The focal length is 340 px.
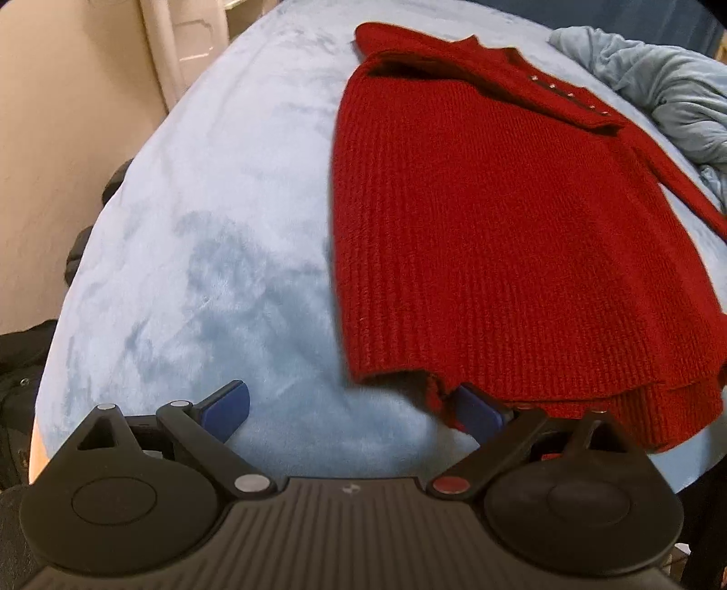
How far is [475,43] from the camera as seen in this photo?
426mm

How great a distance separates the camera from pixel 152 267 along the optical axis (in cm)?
18.8

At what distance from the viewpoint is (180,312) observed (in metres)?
0.172

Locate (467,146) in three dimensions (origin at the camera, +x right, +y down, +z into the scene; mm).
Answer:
(102, -142, 273)

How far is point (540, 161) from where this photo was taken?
0.920 ft

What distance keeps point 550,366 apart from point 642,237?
0.225 metres

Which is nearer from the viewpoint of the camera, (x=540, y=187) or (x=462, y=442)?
(x=462, y=442)

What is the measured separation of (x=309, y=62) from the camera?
361 mm

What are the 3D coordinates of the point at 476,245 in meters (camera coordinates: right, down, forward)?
(0.081, -0.038, 0.215)

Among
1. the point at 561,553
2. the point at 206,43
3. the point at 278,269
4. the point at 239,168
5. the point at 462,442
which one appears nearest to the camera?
the point at 561,553

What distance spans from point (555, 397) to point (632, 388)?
0.065 meters

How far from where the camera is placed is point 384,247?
0.198 metres

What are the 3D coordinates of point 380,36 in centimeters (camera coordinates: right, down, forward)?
(3.4, -36.5, 35.6)

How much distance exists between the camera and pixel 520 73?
1.233 feet

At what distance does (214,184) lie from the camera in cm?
23.0

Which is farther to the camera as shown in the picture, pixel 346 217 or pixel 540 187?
pixel 540 187

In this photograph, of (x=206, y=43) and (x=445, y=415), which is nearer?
(x=445, y=415)

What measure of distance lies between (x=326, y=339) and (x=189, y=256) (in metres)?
0.104

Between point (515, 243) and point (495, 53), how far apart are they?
469 millimetres

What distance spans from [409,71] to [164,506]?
43.6cm

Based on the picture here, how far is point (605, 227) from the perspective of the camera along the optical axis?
24.4 centimetres

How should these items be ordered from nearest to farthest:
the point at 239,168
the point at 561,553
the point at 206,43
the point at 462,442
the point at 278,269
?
the point at 561,553 < the point at 462,442 < the point at 278,269 < the point at 239,168 < the point at 206,43

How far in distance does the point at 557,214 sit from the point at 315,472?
0.264m
